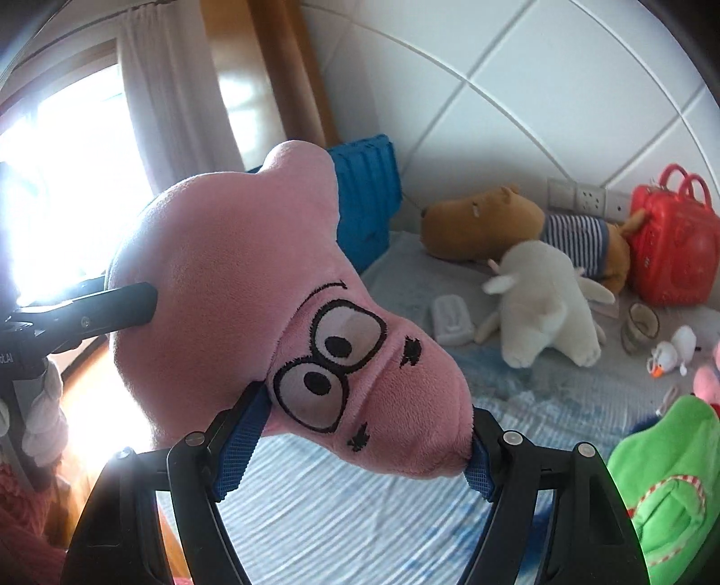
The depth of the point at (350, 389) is 9 centimetres.
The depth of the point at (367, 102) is 68 centimetres.
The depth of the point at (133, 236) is 10 centimetres.
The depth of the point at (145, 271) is 10 centimetres.
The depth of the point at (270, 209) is 11 centimetres.
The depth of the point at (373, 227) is 57 centimetres.
